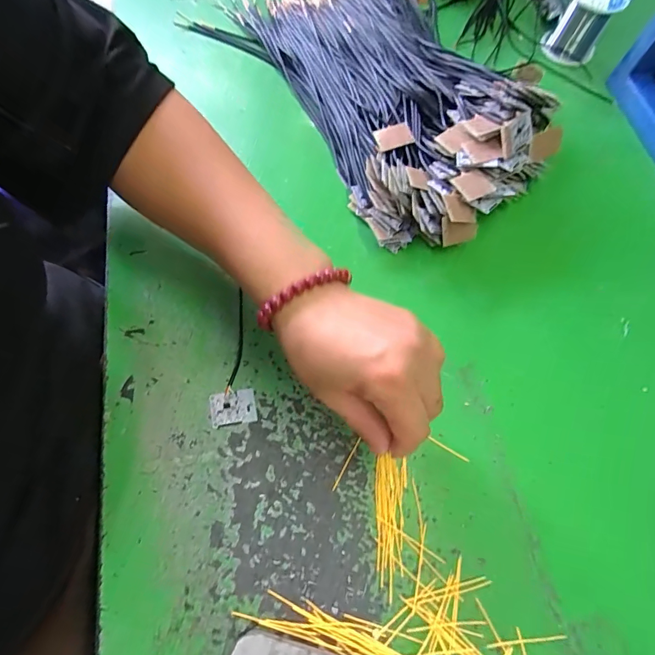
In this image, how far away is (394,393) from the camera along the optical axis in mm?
206

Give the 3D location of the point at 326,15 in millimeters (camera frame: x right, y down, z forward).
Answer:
(-2, -368, 487)

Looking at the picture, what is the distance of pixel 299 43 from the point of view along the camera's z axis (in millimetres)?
467

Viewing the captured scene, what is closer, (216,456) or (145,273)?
(216,456)

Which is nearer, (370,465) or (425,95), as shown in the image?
(370,465)

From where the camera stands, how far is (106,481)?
0.264m

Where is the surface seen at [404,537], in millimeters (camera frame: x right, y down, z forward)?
(51, 140, 266)

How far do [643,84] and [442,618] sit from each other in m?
0.570

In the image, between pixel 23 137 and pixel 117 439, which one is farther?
pixel 117 439

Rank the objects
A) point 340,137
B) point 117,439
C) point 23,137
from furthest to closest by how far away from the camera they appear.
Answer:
1. point 340,137
2. point 117,439
3. point 23,137

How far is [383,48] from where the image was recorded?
1.478 feet

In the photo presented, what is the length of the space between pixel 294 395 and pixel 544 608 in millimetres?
215

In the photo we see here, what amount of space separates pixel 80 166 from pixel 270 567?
11.31 inches

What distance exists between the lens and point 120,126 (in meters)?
0.248

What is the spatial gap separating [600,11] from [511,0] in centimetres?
11.9

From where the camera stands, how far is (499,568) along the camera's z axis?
266mm

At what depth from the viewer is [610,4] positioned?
447 millimetres

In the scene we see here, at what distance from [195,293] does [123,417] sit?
4.35 inches

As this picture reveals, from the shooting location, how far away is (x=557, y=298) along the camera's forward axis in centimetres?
37.2

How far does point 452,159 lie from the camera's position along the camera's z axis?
0.357 metres

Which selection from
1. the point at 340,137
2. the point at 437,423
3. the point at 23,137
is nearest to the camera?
the point at 23,137

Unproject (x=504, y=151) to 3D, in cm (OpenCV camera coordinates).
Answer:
(14.8, -14.7, 34.8)

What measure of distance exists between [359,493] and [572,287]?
10.58 inches
